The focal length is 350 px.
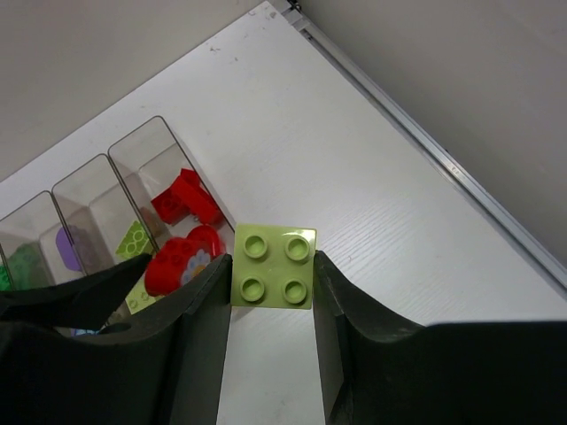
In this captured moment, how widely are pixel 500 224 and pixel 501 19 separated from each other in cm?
20.2

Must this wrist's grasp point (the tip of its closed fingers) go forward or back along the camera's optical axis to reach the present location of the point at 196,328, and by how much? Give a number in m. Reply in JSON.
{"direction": "back", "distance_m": 0.066}

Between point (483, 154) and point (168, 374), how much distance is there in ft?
1.394

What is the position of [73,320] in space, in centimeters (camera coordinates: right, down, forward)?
(-15.8, 7.9, 25.9)

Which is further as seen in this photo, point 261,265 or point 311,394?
point 311,394

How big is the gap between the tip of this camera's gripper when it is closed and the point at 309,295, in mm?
23

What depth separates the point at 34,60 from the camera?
398mm

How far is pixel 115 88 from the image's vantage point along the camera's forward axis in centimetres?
48.9

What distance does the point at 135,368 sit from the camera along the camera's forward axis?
51mm

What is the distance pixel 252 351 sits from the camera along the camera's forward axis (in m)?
0.371

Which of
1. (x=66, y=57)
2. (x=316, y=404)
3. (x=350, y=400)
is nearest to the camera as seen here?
(x=350, y=400)

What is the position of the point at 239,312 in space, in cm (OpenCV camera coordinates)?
(-5.0, 10.7, 38.6)

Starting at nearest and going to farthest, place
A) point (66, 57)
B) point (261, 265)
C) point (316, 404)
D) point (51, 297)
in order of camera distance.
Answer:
1. point (261, 265)
2. point (51, 297)
3. point (316, 404)
4. point (66, 57)

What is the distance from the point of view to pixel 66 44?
404 millimetres

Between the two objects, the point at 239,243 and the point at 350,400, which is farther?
the point at 239,243

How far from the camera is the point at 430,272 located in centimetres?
36.5

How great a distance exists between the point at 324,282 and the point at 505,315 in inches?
12.65

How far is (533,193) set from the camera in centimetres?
36.3

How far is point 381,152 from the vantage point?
41.4 centimetres

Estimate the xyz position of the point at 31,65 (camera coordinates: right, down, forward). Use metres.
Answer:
(-0.293, -0.173, 0.400)

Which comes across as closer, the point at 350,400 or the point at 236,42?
the point at 350,400

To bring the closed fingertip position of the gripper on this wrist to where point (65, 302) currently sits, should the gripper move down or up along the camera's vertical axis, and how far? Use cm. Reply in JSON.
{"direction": "down", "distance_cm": 4.3}

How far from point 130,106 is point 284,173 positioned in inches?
10.09

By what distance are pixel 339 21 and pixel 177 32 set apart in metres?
0.225

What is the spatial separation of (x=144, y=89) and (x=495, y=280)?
1.670 feet

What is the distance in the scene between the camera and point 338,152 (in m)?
0.424

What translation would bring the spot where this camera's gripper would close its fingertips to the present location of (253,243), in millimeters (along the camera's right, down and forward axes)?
(-7, -8, -13)
